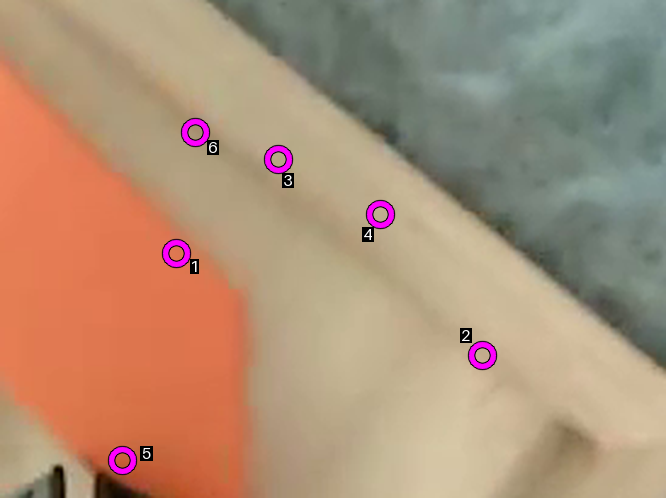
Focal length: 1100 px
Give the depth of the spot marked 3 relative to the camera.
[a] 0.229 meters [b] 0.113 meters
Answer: b
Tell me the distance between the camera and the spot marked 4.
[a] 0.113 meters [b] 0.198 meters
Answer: a
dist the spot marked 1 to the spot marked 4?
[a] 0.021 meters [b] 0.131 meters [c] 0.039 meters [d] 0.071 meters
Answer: a
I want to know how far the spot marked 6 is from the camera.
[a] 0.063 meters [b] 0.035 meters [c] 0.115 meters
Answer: c
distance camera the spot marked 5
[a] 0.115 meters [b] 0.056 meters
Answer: a
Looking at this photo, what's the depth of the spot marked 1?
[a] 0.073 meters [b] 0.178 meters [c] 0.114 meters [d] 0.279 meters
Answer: c
